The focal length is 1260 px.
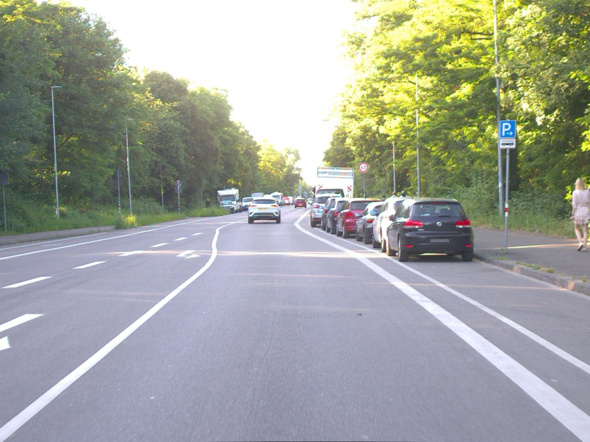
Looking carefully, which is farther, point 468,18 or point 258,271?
point 468,18

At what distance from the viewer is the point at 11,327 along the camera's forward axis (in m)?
14.8

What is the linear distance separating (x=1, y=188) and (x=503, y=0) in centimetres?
2834

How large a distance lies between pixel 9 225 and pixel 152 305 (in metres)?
46.8

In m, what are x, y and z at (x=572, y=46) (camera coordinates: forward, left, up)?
(39.91, -8.80, 5.48)

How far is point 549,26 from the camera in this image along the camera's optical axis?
37.8 meters

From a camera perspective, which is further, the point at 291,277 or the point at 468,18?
the point at 468,18

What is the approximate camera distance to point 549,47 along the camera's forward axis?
38.3 metres

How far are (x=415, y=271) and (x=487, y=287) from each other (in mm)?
4382

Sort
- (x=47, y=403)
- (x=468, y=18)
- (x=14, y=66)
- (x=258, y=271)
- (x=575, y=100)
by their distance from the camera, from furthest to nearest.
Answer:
(x=14, y=66) > (x=468, y=18) > (x=575, y=100) > (x=258, y=271) > (x=47, y=403)

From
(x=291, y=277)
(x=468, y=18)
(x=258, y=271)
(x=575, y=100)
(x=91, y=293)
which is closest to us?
(x=91, y=293)

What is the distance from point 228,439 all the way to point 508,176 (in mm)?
42244

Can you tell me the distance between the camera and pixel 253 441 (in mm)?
7866

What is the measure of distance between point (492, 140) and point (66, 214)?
31.2m

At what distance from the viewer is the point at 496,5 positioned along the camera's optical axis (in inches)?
1848

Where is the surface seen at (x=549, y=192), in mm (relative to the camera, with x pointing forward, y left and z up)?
(46026, -9297, 1044)

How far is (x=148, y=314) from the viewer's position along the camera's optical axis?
16.4 metres

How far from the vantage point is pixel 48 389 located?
10.0 metres

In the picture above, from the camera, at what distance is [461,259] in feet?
96.8

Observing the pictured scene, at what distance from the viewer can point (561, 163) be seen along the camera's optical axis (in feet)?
157

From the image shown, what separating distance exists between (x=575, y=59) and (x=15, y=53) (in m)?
29.3

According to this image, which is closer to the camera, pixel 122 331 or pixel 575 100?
pixel 122 331

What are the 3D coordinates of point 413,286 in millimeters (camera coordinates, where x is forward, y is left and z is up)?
(21246, -1999, -1100)
